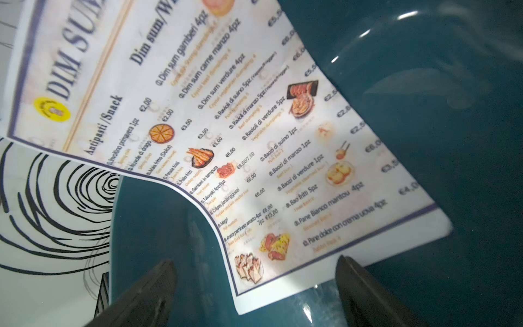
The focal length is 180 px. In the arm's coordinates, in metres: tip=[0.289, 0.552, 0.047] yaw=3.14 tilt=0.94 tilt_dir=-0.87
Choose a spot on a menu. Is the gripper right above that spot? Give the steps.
Menu: at (254, 141)
Going straight down, the gripper lands at: (286, 255)
Error right in the picture ≈ -0.016 m
Error up in the picture ≈ 0.070 m
Picture right, in the arm's axes = (cos(yaw), sin(yaw)) = (cos(3.14), sin(3.14)) = (-1.000, 0.002)
Picture up, in the arm's axes = (-sin(yaw), cos(yaw)) = (-0.002, -1.000)
Move = error right × picture right + error up × picture up = -0.016 × (-1.000, 0.002) + 0.070 × (-0.002, -1.000) = (0.016, -0.070) m
Target = tip + move = (0.289, 0.552) + (0.016, -0.070) = (0.305, 0.482) m
Distance to move = √(0.016² + (-0.070)²) = 0.072 m
Lined up (within 0.02 m)? 0.072 ≥ 0.02, so no
